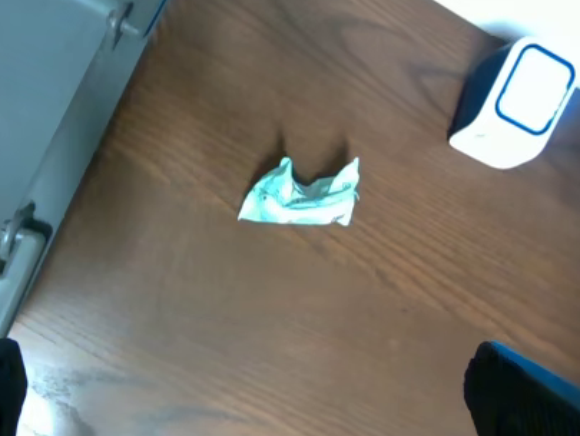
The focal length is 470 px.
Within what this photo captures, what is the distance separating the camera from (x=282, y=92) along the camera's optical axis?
52.4cm

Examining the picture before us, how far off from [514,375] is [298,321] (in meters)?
0.427

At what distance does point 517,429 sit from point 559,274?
612 mm

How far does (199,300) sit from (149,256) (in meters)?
0.068

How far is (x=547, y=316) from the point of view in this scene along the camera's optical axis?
0.607 m

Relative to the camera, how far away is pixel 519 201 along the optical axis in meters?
0.612

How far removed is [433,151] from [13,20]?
0.486 metres

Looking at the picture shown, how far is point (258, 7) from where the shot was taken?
0.526 metres

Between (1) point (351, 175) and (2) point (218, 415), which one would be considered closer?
(2) point (218, 415)

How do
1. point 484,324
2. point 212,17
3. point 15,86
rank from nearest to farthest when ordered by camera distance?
point 15,86 < point 212,17 < point 484,324

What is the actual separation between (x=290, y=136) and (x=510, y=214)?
0.977 ft

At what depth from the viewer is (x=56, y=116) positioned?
436 mm

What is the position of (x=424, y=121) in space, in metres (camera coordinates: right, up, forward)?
(0.162, 0.118, 0.581)

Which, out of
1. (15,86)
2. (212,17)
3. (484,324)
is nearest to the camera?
(15,86)

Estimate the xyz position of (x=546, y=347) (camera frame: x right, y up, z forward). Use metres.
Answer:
(0.308, -0.157, 0.601)

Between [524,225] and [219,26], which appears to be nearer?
[219,26]

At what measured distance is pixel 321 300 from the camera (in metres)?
0.514

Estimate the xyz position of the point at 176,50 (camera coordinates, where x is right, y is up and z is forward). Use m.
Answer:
(-0.123, 0.181, 0.489)

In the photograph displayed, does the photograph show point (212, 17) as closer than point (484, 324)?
Yes

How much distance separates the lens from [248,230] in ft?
1.623

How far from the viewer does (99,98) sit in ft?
0.935

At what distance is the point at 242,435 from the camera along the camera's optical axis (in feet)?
1.547

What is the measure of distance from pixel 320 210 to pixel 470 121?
0.681 feet
